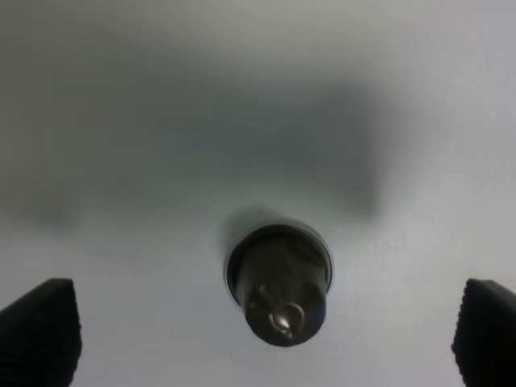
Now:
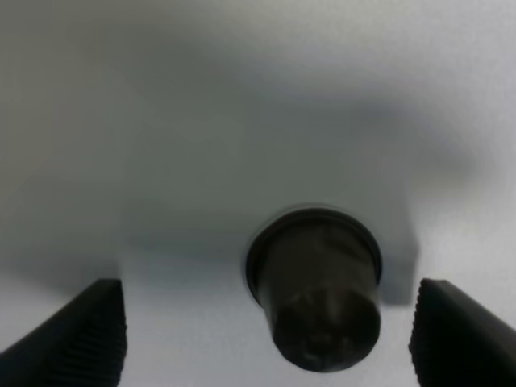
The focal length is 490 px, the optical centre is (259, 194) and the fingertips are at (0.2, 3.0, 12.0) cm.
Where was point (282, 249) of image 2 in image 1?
[254, 255]
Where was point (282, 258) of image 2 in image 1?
[254, 261]
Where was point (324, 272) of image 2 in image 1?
[285, 269]
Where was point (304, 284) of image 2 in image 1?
[270, 276]
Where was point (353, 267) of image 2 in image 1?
[308, 267]
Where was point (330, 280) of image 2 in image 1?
[289, 274]
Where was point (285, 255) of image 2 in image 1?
[256, 258]
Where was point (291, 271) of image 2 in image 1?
[260, 269]
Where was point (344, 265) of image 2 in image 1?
[301, 266]
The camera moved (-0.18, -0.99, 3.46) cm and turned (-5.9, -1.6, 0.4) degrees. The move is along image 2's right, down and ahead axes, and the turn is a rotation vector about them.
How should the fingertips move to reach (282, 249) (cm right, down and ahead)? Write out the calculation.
Same point in image 1: (254, 255)
Lens distortion: small
Corrected for the turn = (254, 255) rotated by (5.9, 1.6, -0.4) degrees = (268, 204)
Disparity in y = 204 - 249 = -45 px
Pixels from centre = 204 - 194 = 10 px
Depth = (focal length * move down - pixels from centre * move ahead) / disparity = (490 * (-0.99) - 10 * 3.46) / (-45) = (-485.1 - 34.6) / (-45) = -519.7 / (-45) = 11.5 cm
Right of the camera = (x - centre x) * depth / focal length = (282 - 259) * 11.5 / 490 = 0.5 cm
Down from the camera = (y - centre y) * depth / focal length = (249 - 194) * 11.5 / 490 = 1.3 cm
Offset = (right, down, depth) - fingertips = (0.5, 1.3, 11.5) - (0.2, 3.0, 12.0) = (0.3, -1.7, -0.5) cm
Between the fingers? maybe
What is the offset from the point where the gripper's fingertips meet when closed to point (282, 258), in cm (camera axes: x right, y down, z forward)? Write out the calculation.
Same point in image 1: (254, 261)
Lens distortion: small
Corrected for the turn = (254, 261) rotated by (5.9, 1.6, -0.4) degrees = (268, 210)
Disparity in y = 210 - 258 = -48 px
Pixels from centre = 210 - 194 = 16 px
Depth = (focal length * move down - pixels from centre * move ahead) / disparity = (490 * (-0.99) - 16 * 3.46) / (-48) = (-485.1 - 55.36) / (-48) = -540.46 / (-48) = 11.3 cm
Right of the camera = (x - centre x) * depth / focal length = (282 - 259) * 11.3 / 490 = 0.5 cm
Down from the camera = (y - centre y) * depth / focal length = (258 - 194) * 11.3 / 490 = 1.5 cm
Offset = (right, down, depth) - fingertips = (0.5, 1.5, 11.3) - (0.2, 3.0, 12.0) = (0.3, -1.5, -0.7) cm
Between the fingers? maybe
